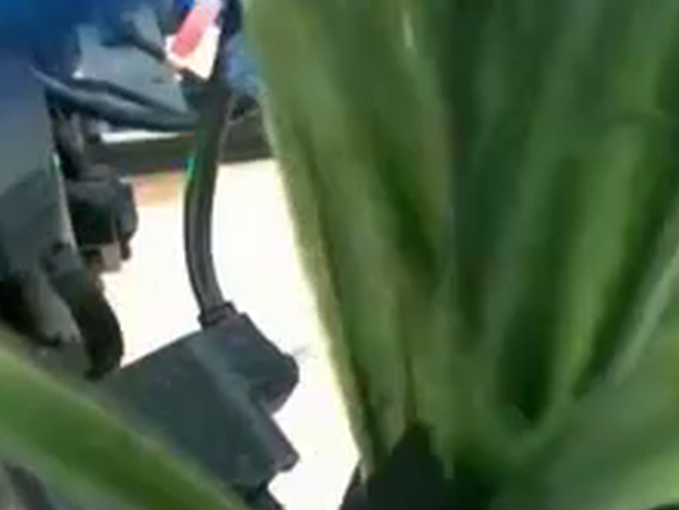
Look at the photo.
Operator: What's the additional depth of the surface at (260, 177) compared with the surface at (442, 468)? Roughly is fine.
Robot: With the surface at (442, 468) set to zero depth, the surface at (260, 177) sits at 484 millimeters.
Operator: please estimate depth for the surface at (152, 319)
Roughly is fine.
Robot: The surface at (152, 319) appears at a camera distance of 465 millimeters.
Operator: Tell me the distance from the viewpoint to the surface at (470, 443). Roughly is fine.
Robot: As far as I can tell, the surface at (470, 443) is 86 millimeters from the camera.
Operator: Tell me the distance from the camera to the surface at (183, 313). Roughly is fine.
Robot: The distance from the camera to the surface at (183, 313) is 467 millimeters.
